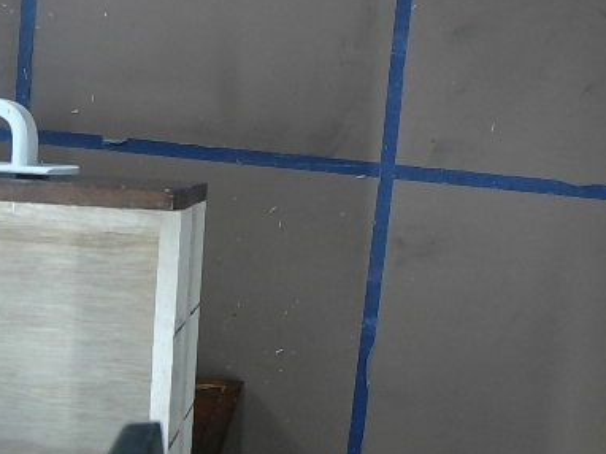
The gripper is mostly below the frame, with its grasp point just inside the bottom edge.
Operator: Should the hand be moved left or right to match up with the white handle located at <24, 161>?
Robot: Left.
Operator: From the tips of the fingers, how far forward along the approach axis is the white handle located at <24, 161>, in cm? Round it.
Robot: Approximately 18 centimetres.
